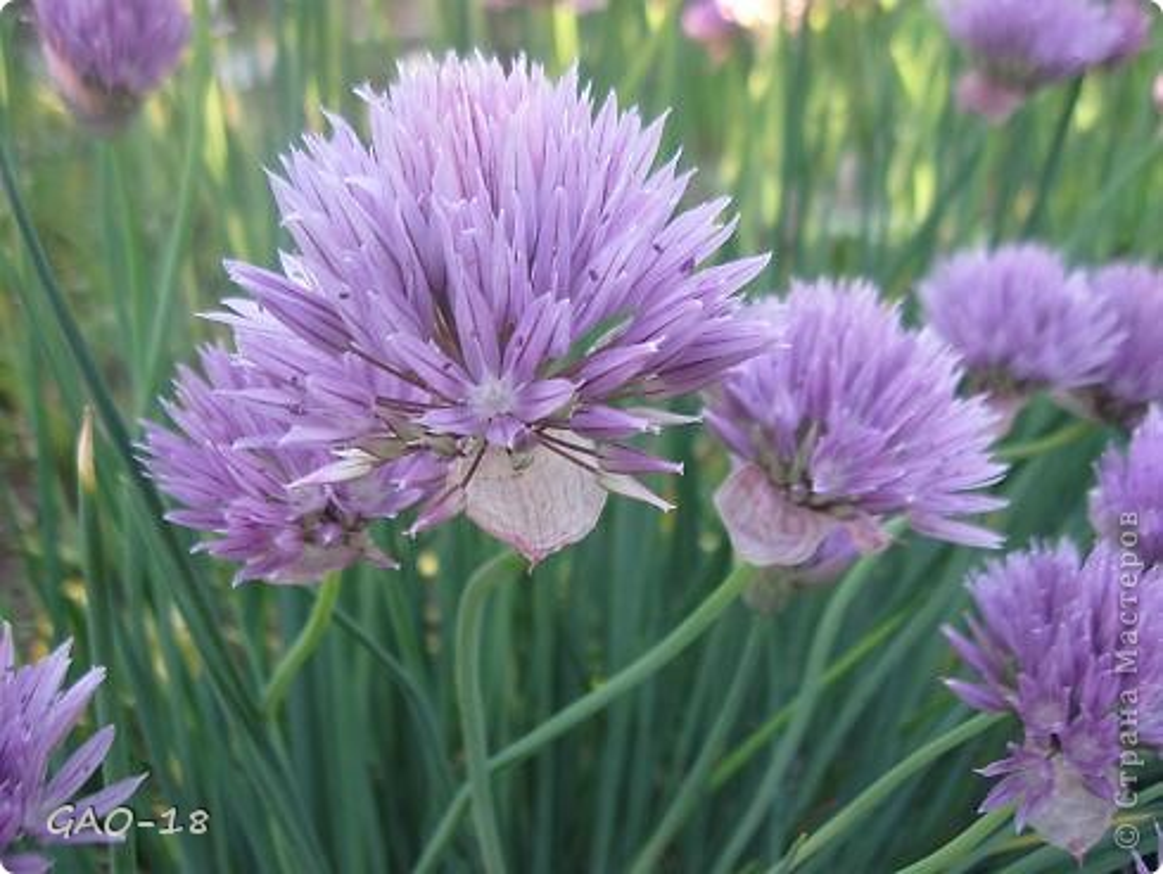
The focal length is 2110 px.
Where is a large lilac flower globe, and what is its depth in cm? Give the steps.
Location: (501, 295)
Edge pixels: (335, 119), (672, 471)
Size in the image = √((672 - 335)² + (471 - 119)²) = 487 px
True size ≈ 3.5 cm
Distance from the camera = focal length · true size / size in the image = 2110 · 3.5 / 487 = 15.2 cm
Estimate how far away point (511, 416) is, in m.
0.150
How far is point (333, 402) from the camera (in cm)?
15.1
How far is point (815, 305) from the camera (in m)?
0.187
